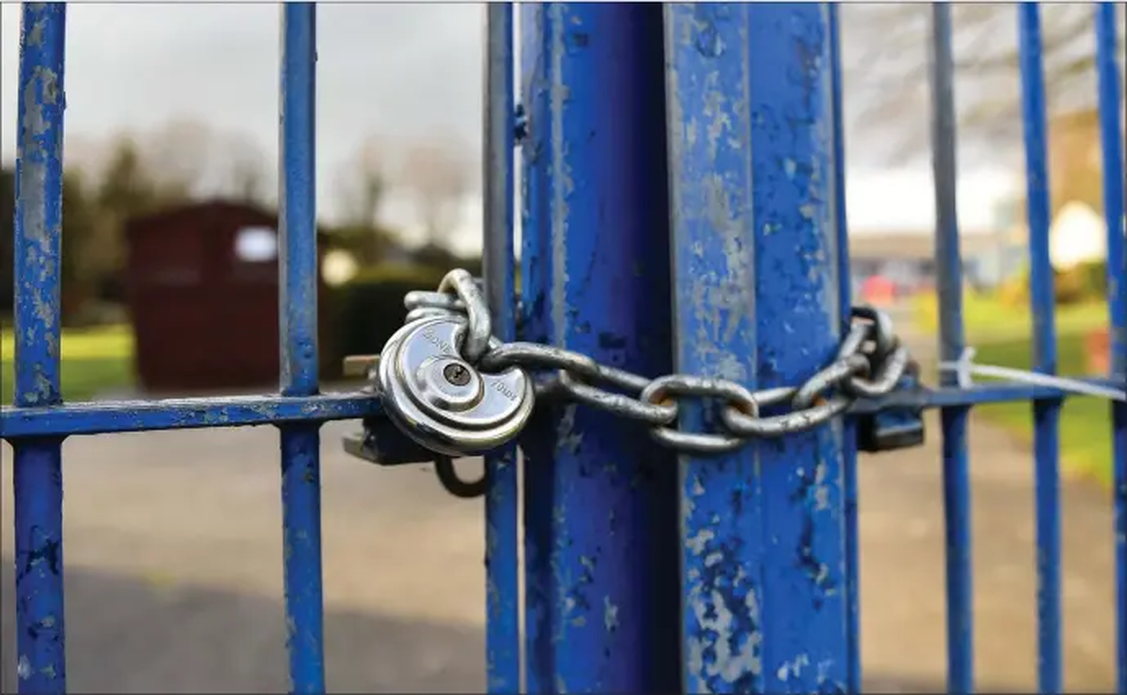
Operator: What distance is the metal bracket on gate at <893, 419> from the camera at? (in m)
Robot: The camera is 0.734 m from the metal bracket on gate at <893, 419>.
Operator: How wide is the silver padlock at <449, 390> where the fingers would close on it? (in m)
Robot: roughly 0.067 m
Operator: Tell me the distance from the camera to the white wire cable at <1024, 378>. (in m)
Robot: About 0.780 m from the camera.
